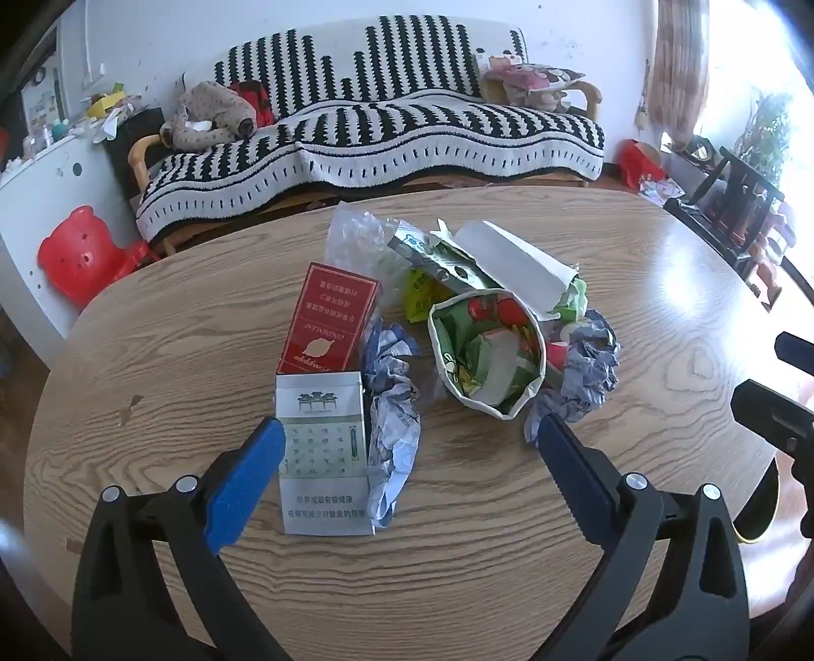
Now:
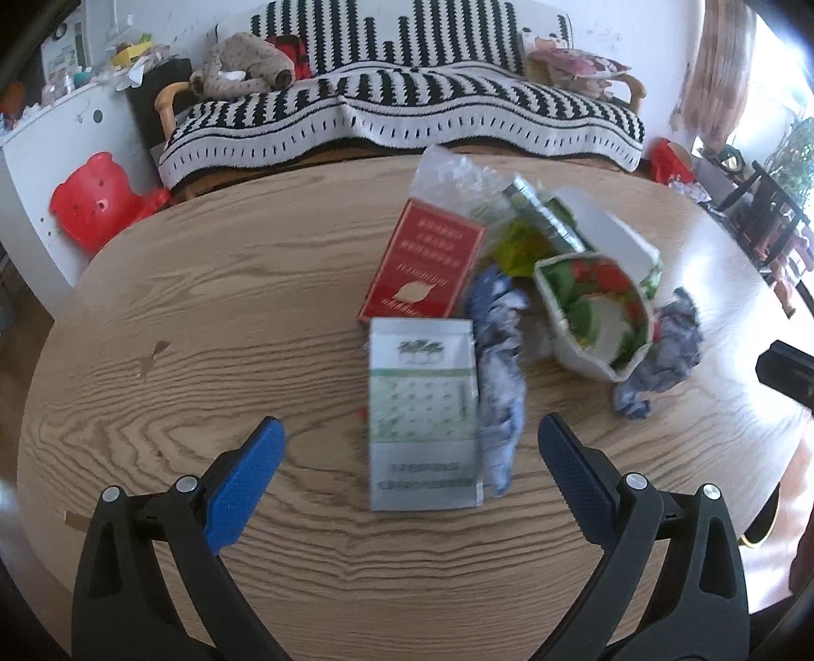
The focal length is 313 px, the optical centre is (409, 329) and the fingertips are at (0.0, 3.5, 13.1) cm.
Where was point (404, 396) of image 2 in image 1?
[305, 440]
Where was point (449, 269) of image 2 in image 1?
[347, 324]
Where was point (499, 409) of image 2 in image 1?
[382, 450]
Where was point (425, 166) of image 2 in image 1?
[335, 225]
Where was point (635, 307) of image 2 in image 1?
[534, 339]
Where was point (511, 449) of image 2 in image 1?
[396, 486]
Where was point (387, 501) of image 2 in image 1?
[297, 527]
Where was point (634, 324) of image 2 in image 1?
[533, 356]
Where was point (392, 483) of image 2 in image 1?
[299, 512]
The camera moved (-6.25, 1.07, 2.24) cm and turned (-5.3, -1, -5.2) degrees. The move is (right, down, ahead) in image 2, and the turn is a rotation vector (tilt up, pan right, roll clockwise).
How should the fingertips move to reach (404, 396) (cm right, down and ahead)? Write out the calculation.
Match in image 1: (305, 440)
Lens distortion: too large to triangulate
Depth ≈ 15.8 cm
Right of the camera = (x − centre x) × depth / focal length = (404 − 409) × 15.8 / 313 = -0.3 cm
Down from the camera = (y − centre y) × depth / focal length = (396 − 329) × 15.8 / 313 = 3.4 cm
Offset = (right, down, depth) − fingertips = (-0.3, 3.4, 15.8) − (0.0, 3.5, 13.1) = (-0.3, -0.1, 2.7) cm
Between the fingers? no
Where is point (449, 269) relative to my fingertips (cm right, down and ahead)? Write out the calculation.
Match in image 1: (347, 324)
Lens distortion: small
Without the rotation = (347, 324) rotated by (5.3, 1, 5.2) degrees = (354, 290)
Disparity in x = 354 − 449 = -95 px
Pixels from centre = 354 − 409 = -55 px
Depth = (focal length × move right − pixels from centre × move ahead) / disparity = (313 × (-6.25) − (-55) × 2.24) / (-95) = (-1956.25 − (-123.2)) / (-95) = -1833.05 / (-95) = 19.3 cm
Right of the camera = (x − centre x) × depth / focal length = (449 − 409) × 19.3 / 313 = 2.5 cm
Down from the camera = (y − centre y) × depth / focal length = (269 − 329) × 19.3 / 313 = -3.7 cm
Offset = (right, down, depth) − fingertips = (2.5, -3.7, 19.3) − (0.0, 3.5, 13.1) = (2.5, -7.2, 6.2) cm
Between the fingers? no
